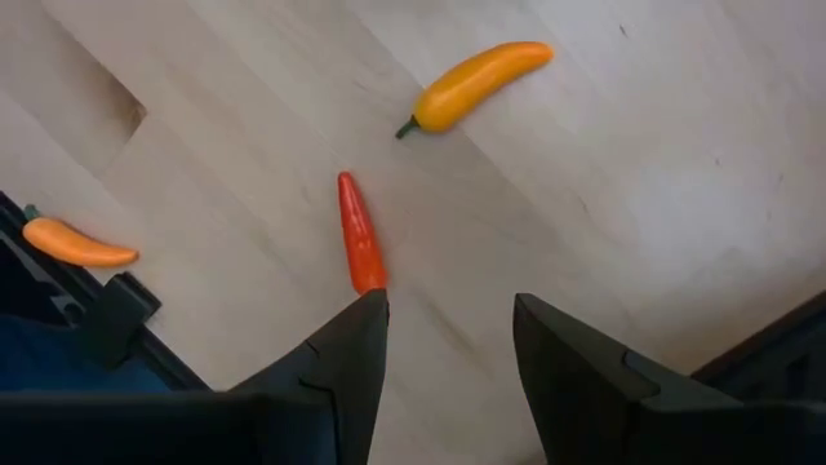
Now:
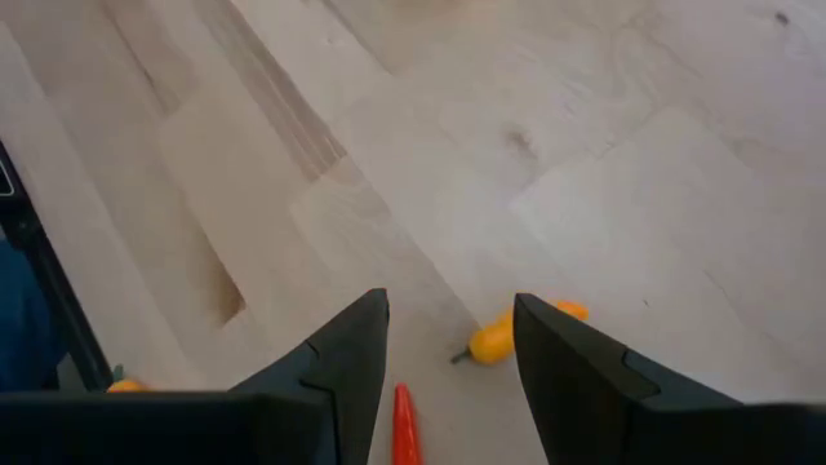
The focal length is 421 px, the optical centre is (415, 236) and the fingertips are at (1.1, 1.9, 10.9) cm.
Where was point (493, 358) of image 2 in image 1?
[442, 122]
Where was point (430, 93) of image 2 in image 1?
out of view
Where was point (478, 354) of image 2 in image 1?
[424, 121]
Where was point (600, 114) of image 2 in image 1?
out of view
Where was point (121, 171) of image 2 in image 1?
out of view
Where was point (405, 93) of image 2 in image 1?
out of view
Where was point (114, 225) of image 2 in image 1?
out of view
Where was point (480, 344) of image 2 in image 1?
[425, 108]
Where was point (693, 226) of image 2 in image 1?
out of view
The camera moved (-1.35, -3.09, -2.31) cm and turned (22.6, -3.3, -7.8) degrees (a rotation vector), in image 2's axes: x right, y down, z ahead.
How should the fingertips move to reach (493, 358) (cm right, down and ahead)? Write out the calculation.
In image 1: (442, 122)
Lens distortion: small
Without the rotation = (442, 122) rotated by (-22.6, 3.3, 7.8) degrees = (469, 297)
Parallax in y = 297 - 358 = -61 px
Pixels from centre = 297 - 236 = 61 px
Depth = (focal length * move down - pixels from centre * move ahead) / parallax = (421 * (-3.09) - 61 * (-2.31)) / (-61) = (-1300.89 - (-140.91)) / (-61) = -1159.98 / (-61) = 19.0 cm
Right of the camera = (x - centre x) * depth / focal length = (493 - 415) * 19.0 / 421 = 3.5 cm
Down from the camera = (y - centre y) * depth / focal length = (358 - 236) * 19.0 / 421 = 5.5 cm
From the fingertips = (right, down, depth) - fingertips = (3.5, 5.5, 19.0) - (1.1, 1.9, 10.9) = (2.4, 3.6, 8.1) cm
Would closing now pinch that exact spot? no
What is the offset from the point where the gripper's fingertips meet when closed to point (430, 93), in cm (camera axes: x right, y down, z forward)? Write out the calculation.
In image 1: out of view, so can't triangulate
Estimated depth ~ 22.4 cm
Right of the camera = (x - centre x) * depth / focal length = (430 - 415) * 22.4 / 421 = 0.8 cm
Down from the camera = (y - centre y) * depth / focal length = (93 - 236) * 22.4 / 421 = -7.6 cm
From the fingertips = (right, down, depth) - fingertips = (0.8, -7.6, 22.4) - (1.1, 1.9, 10.9) = (-0.3, -9.5, 11.5) cm
Would closing now pinch that exact spot? no
